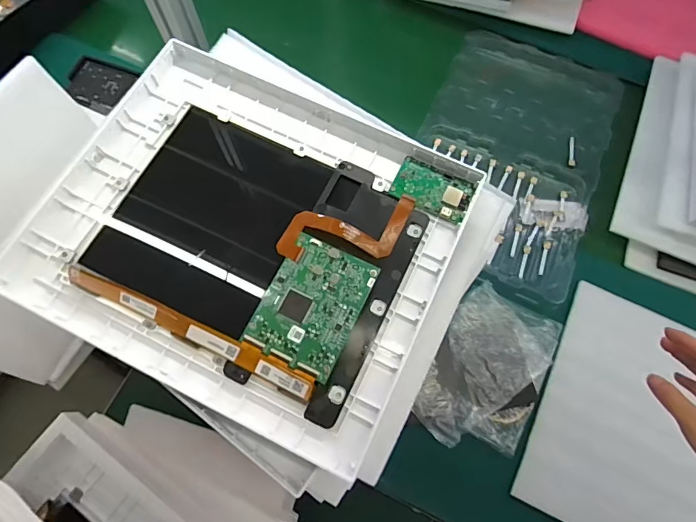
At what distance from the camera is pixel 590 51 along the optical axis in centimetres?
78.7

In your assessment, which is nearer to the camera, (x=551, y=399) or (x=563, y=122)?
(x=551, y=399)

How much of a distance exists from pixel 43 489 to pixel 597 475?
0.65 meters

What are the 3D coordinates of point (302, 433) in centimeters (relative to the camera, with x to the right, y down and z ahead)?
(-3.2, 12.0, 29.8)

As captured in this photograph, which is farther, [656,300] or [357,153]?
[656,300]

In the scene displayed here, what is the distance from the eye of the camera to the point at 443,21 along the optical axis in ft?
2.68

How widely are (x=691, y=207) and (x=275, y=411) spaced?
68.0 cm

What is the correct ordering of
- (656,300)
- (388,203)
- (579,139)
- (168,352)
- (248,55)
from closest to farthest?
1. (168,352)
2. (388,203)
3. (248,55)
4. (656,300)
5. (579,139)

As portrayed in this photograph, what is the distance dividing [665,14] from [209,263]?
3.914ft

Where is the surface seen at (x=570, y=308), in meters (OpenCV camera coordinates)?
(0.339, 0.072, 0.645)

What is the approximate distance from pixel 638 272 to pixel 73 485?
2.613 ft

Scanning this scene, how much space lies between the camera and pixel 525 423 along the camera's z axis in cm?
59.5

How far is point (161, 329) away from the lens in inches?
12.56

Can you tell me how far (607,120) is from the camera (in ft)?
2.46

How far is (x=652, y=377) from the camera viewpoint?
416 millimetres

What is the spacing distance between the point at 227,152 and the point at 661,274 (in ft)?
2.70

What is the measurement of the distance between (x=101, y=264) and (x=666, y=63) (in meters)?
1.22

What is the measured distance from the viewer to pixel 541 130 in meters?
0.76

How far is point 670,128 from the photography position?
0.69 m

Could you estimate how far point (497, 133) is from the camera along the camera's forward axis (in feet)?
2.45

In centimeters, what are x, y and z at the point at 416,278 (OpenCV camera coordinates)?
(5.3, 1.4, 33.1)

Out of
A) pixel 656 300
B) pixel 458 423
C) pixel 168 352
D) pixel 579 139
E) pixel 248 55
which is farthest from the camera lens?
pixel 579 139

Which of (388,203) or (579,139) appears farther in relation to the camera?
(579,139)
